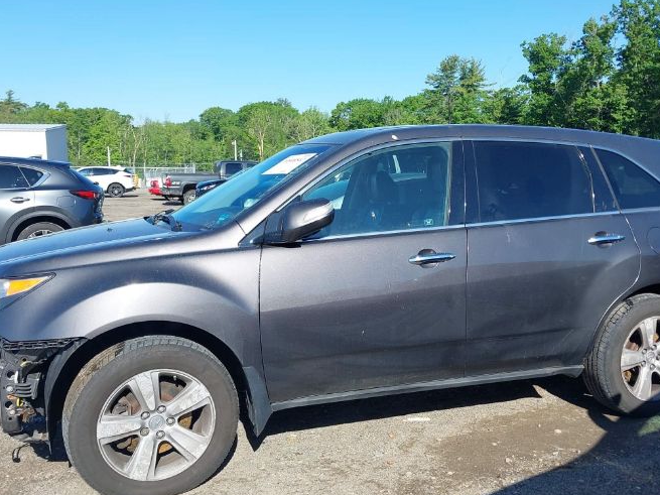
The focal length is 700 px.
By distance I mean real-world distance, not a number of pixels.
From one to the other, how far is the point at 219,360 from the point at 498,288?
1612mm

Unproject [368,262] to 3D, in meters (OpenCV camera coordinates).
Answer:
(0.21, 0.08, 3.76)

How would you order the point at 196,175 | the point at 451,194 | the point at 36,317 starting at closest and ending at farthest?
the point at 36,317
the point at 451,194
the point at 196,175

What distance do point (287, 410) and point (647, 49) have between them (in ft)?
223

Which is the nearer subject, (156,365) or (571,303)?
(156,365)

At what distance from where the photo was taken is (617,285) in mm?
4229

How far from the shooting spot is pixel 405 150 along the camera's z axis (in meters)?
4.09

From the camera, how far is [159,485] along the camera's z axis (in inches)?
138

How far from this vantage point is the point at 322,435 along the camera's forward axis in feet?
14.1

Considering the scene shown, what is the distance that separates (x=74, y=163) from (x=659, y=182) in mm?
70567

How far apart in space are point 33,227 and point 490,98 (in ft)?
228

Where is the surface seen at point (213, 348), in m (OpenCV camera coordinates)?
(-0.61, 0.53, 3.68)

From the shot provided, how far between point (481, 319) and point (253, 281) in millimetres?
1323

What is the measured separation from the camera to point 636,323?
4.29 metres

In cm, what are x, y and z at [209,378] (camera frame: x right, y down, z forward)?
(-61, 66, 353)

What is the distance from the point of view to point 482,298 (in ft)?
12.9

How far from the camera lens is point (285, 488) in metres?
3.62

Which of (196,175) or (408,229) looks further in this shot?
(196,175)

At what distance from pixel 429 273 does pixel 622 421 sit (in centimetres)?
174

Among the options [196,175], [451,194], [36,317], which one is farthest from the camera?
[196,175]

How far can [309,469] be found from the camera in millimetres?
3834

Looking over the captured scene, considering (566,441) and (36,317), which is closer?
(36,317)

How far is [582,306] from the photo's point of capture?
4.17 m
